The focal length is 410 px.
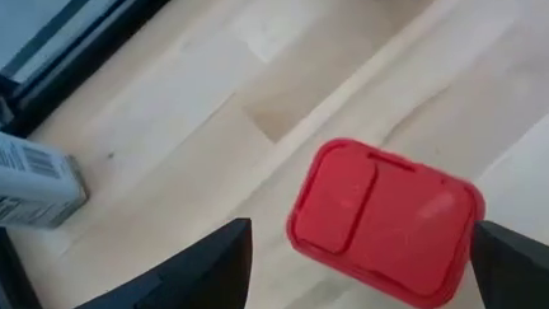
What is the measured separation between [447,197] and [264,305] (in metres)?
0.137

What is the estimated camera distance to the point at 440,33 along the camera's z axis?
239 mm

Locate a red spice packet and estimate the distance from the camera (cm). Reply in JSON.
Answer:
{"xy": [384, 221], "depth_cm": 14.5}

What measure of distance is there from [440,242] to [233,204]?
14.7 cm

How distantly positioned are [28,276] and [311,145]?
0.219 m

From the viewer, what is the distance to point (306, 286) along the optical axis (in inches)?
9.04

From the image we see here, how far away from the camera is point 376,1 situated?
25.9 centimetres

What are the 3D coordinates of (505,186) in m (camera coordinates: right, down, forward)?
(0.122, 0.017, 0.206)

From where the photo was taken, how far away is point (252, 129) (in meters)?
0.267

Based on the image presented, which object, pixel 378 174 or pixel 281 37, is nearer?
pixel 378 174

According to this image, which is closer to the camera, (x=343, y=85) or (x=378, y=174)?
(x=378, y=174)

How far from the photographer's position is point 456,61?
23.2 centimetres

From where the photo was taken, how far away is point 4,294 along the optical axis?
282 mm

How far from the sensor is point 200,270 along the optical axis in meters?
0.076

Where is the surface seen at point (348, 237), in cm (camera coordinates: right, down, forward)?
(2.8, 3.0, 14.8)

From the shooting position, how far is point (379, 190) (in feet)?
0.487

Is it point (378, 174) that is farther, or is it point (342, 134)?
point (342, 134)

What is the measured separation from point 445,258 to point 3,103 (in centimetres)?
32.1
